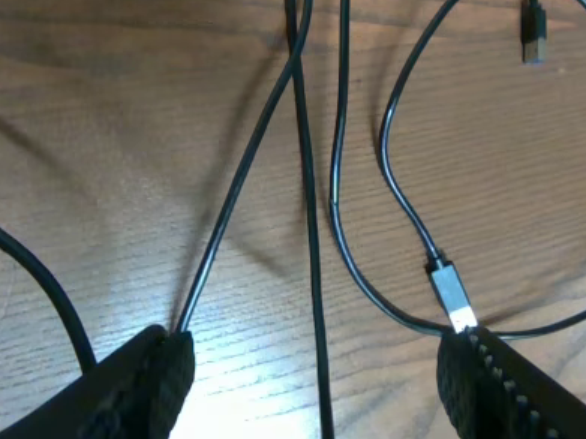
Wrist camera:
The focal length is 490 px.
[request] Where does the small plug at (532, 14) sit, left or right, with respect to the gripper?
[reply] With respect to the fingers, the small plug at (532, 14) is located on the right.
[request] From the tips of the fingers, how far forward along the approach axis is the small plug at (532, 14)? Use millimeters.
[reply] The along-axis distance from the fingertips to the small plug at (532, 14) works out to 237 mm.
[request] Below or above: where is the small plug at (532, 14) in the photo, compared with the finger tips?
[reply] In the photo, the small plug at (532, 14) is above the finger tips.
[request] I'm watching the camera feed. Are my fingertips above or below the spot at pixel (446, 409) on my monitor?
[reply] In the picture, the fingertips are above the spot at pixel (446, 409).
